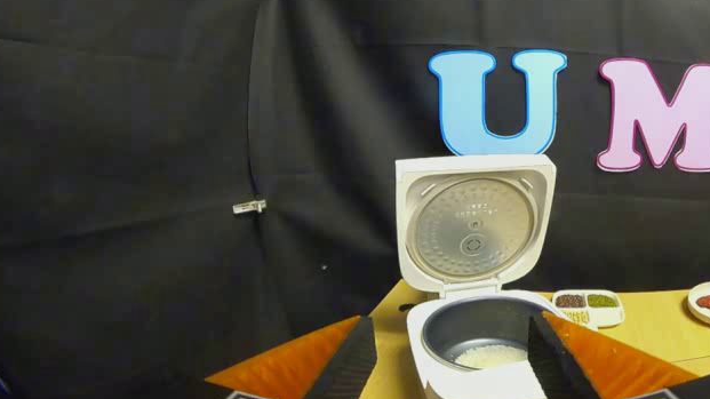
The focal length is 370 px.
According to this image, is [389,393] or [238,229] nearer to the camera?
[389,393]

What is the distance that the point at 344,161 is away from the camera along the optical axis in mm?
940

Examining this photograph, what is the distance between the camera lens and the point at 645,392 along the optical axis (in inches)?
2.45

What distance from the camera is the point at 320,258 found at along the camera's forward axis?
104.8 cm

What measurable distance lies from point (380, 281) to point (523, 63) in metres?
0.761

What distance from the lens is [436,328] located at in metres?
0.507

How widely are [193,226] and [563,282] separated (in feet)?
3.014

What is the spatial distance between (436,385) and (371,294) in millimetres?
730

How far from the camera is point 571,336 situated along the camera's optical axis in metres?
0.110

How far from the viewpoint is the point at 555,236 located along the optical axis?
77.7 centimetres

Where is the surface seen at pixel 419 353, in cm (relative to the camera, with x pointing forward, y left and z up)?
(44.3, -7.2, -23.5)

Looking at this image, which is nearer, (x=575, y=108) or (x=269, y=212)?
(x=575, y=108)

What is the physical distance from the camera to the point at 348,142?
920mm

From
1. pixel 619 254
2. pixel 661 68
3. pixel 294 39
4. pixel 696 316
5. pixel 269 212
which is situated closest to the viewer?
pixel 696 316

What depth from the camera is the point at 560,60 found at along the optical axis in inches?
26.23

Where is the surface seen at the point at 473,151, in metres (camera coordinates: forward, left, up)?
(0.809, -0.275, 0.126)

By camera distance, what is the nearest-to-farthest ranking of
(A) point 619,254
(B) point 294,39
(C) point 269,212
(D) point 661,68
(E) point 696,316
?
(E) point 696,316
(D) point 661,68
(A) point 619,254
(B) point 294,39
(C) point 269,212

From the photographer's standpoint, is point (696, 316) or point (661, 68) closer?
point (696, 316)

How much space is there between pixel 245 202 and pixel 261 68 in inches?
16.15

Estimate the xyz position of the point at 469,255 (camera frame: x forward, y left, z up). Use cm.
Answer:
(54.5, -17.4, -10.3)

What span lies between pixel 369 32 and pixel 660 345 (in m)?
1.019

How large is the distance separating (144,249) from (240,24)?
0.680m

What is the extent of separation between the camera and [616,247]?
2.361 feet
